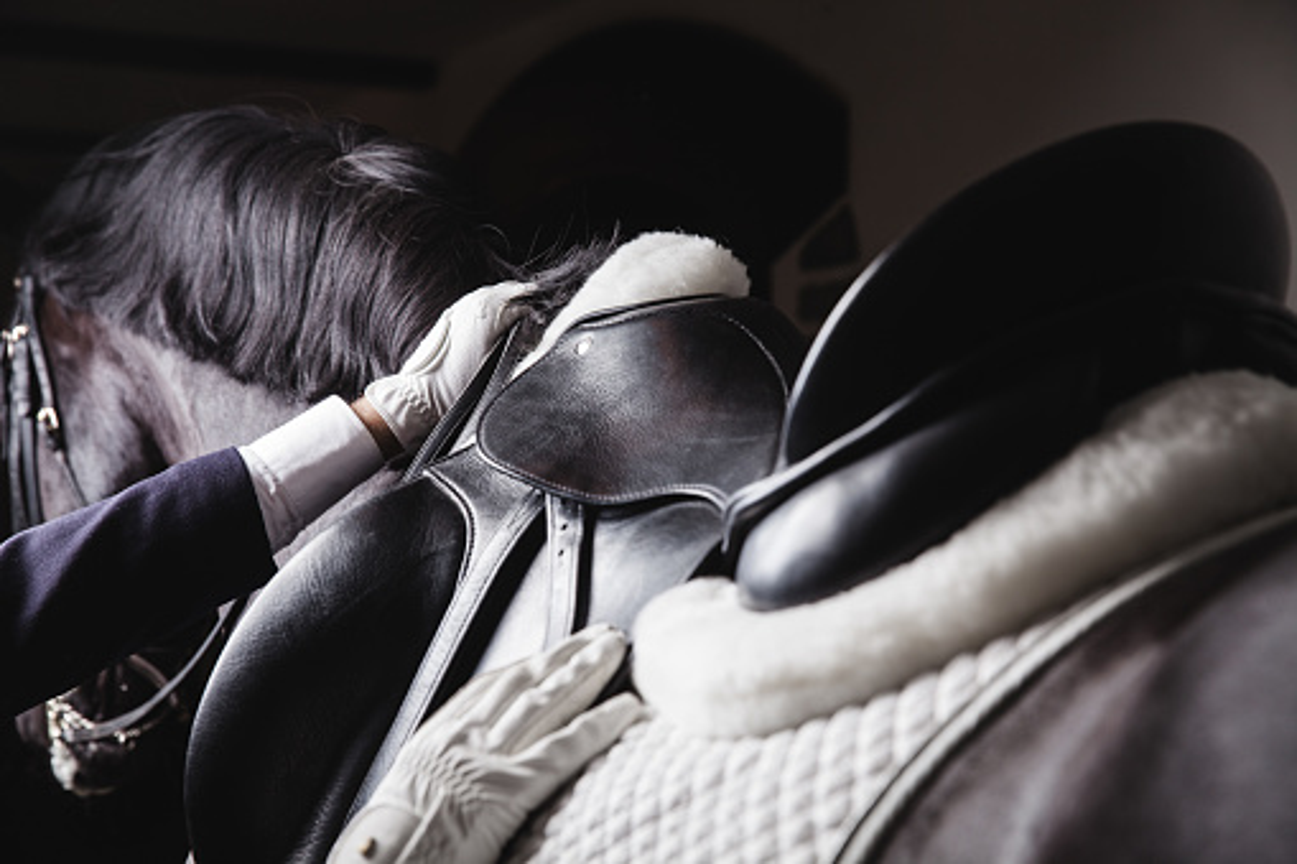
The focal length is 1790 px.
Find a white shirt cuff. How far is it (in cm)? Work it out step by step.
Location: (309, 467)
Opposite edges: (263, 518), (355, 416)
Size in the image = sqrt((355 - 263)^2 + (518 - 416)^2) = 137 px
Physical size ≈ 9.8 cm
Distance = focal length * physical size / size in the image = 1790 * 9.8 / 137 = 128.0 cm
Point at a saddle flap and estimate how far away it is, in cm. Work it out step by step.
Location: (648, 403)
Opposite edges: (480, 447), (788, 370)
Size in the image = sqrt((788 - 480)^2 + (447 - 370)^2) = 317 px
Physical size ≈ 20.7 cm
Distance = focal length * physical size / size in the image = 1790 * 20.7 / 317 = 116.9 cm
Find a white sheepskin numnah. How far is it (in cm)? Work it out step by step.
Location: (651, 279)
Opposite edges: (513, 373), (732, 253)
Size in the image = sqrt((732 - 513)^2 + (373 - 253)^2) = 250 px
Physical size ≈ 17.5 cm
Distance = focal length * physical size / size in the image = 1790 * 17.5 / 250 = 125.3 cm
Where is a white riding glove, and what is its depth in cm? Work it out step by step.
Location: (444, 363)
Opposite edges: (391, 426), (513, 284)
Size in the image = sqrt((513 - 391)^2 + (426 - 284)^2) = 187 px
Physical size ≈ 13.9 cm
Distance = focal length * physical size / size in the image = 1790 * 13.9 / 187 = 133.1 cm
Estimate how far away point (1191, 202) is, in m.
0.92
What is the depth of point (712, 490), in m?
1.10
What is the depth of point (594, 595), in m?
1.11
